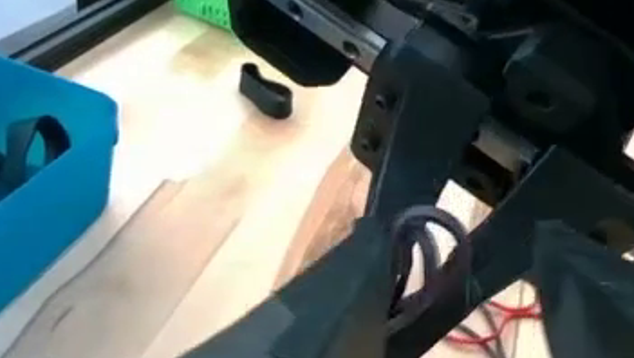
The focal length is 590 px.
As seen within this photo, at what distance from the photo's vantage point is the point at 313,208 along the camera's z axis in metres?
0.377

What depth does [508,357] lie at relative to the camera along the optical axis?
1.023ft

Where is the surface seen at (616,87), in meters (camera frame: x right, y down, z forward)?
(0.071, -0.022, 0.130)

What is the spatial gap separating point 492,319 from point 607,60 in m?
0.229

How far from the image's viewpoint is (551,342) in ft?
0.304

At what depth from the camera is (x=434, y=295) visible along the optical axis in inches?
4.97

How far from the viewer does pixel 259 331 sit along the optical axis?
68mm

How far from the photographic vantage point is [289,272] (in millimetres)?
339

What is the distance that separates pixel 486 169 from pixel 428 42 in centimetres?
4.0

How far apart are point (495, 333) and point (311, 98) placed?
23.3cm

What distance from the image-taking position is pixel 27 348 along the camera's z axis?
0.962ft

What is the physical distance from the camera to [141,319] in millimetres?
309

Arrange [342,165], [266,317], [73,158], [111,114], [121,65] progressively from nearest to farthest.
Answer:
[266,317] < [73,158] < [111,114] < [342,165] < [121,65]

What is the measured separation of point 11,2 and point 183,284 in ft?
7.103

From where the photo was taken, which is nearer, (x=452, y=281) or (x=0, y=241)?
(x=452, y=281)

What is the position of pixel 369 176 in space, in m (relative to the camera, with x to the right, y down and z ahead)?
(0.037, -0.002, 0.406)

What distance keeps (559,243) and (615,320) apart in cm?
2.3

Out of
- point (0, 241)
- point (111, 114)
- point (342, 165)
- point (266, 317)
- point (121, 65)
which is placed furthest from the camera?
point (121, 65)

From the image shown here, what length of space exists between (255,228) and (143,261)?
0.063 m

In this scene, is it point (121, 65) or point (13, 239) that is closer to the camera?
point (13, 239)

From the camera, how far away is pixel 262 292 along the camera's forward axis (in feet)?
1.077

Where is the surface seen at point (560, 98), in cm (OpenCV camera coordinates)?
(5.6, -1.9, 12.8)

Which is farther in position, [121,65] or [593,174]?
[121,65]
